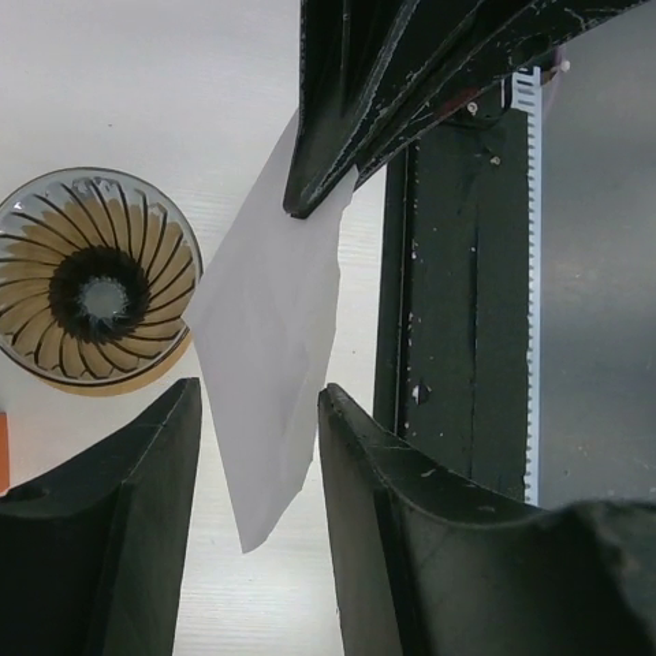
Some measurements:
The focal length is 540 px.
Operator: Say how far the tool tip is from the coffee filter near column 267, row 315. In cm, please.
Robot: about 4.3 cm
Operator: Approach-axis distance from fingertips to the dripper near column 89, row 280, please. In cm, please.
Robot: about 15.4 cm
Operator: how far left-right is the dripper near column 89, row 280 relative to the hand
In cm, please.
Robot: 10.4 cm to the left
